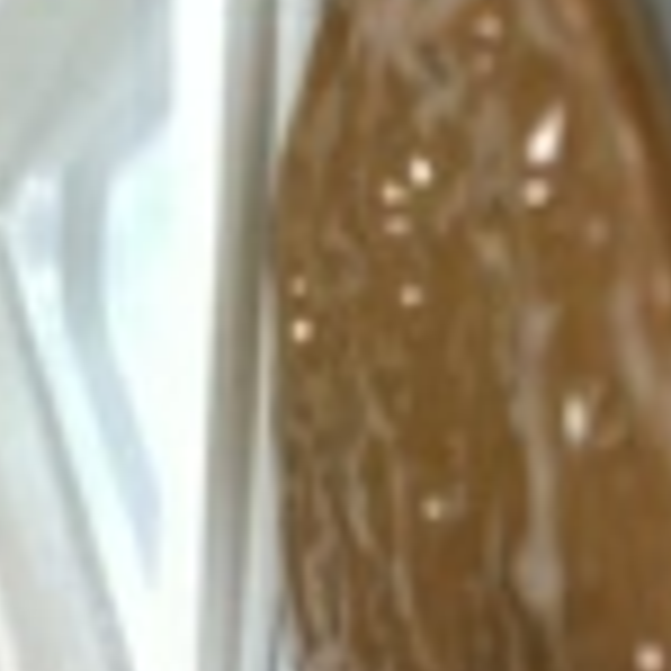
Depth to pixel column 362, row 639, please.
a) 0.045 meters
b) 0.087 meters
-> b)
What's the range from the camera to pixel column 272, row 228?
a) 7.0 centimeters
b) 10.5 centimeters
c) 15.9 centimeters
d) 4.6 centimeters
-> b)
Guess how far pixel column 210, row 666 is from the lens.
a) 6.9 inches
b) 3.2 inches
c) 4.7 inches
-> c)
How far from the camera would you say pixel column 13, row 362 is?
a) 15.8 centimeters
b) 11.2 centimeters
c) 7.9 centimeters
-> a)
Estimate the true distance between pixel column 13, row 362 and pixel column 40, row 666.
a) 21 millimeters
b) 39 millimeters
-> b)
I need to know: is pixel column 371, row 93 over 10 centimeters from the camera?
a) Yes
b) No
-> b)
